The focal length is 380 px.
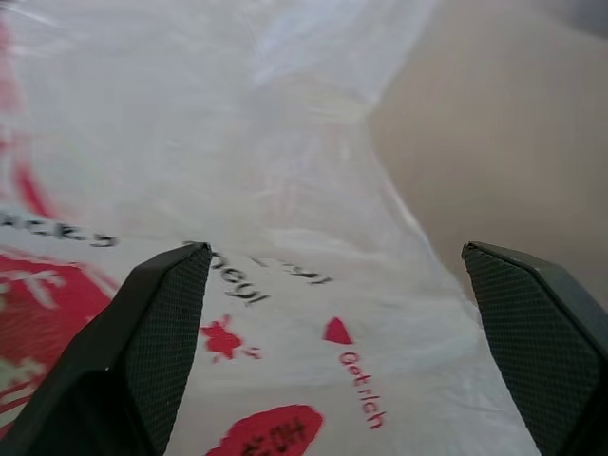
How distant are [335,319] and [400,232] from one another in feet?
0.198

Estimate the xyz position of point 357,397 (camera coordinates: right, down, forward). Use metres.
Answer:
(0.025, 0.080, 0.178)

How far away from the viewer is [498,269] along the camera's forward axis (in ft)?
0.292

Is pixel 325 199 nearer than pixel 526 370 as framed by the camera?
No

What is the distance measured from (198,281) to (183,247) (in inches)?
0.47

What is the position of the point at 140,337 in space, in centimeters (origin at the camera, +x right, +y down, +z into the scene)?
(-2.8, 1.8, 6.3)

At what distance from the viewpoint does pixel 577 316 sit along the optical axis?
64 millimetres

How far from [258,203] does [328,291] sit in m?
0.064

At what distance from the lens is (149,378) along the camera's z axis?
0.066 meters

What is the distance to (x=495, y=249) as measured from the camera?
9.5 cm

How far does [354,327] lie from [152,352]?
0.141 metres

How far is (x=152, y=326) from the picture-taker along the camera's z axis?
6.8 centimetres

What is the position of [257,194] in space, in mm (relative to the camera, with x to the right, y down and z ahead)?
(-27, -21, 221)

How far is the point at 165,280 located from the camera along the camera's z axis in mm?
75

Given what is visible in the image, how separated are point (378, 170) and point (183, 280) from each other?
0.165m

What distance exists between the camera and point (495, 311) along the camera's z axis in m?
0.090

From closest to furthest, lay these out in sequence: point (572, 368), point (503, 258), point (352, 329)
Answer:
point (572, 368)
point (503, 258)
point (352, 329)

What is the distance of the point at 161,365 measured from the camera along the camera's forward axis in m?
0.070

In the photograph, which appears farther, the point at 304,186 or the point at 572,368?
the point at 304,186

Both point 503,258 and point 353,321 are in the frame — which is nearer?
point 503,258

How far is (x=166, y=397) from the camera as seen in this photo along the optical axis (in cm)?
7.2

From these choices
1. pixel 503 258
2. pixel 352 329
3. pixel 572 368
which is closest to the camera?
pixel 572 368

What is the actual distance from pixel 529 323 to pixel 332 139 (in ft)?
0.579
